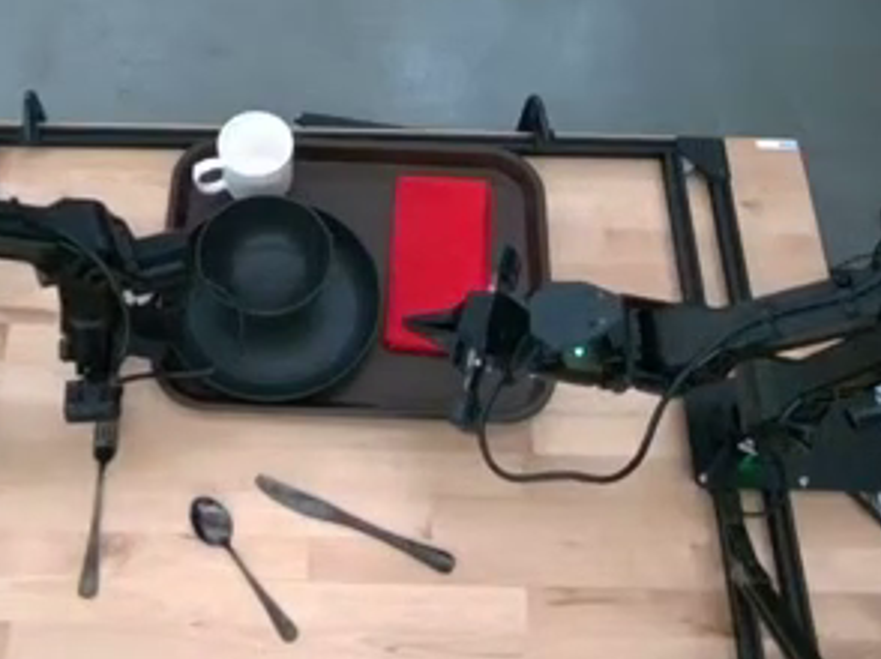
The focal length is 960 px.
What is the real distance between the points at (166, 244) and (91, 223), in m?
0.10
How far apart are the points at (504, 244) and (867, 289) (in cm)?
30.3
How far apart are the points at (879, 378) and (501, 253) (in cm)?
33.8
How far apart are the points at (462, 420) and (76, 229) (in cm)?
38.8
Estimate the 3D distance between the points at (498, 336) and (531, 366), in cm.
5.4
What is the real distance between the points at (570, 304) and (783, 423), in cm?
28.3
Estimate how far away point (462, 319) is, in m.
0.85
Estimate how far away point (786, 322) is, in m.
0.75
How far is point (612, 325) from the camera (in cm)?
78.5
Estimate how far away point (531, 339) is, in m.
0.86
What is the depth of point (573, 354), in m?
0.80
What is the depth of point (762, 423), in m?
0.91
